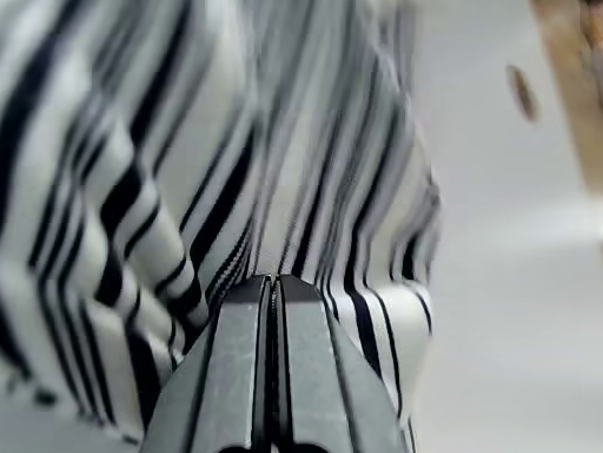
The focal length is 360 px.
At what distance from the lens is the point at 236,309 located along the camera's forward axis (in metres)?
0.071

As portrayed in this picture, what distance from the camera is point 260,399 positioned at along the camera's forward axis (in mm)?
58

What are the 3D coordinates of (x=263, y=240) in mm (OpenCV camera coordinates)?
(-11, 4, 106)

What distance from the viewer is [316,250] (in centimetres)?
11.7

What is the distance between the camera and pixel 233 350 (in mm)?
62

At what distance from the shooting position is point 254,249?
0.104 metres

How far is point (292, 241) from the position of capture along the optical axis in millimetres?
113

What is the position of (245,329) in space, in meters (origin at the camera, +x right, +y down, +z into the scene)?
(-0.011, 0.020, 0.066)

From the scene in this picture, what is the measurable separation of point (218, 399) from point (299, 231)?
6.6 centimetres

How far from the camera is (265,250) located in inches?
4.18

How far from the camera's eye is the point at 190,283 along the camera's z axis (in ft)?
0.284

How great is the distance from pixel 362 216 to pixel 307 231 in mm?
23

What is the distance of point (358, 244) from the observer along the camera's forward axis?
0.126m

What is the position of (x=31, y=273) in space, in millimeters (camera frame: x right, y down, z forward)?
(-62, 11, 78)
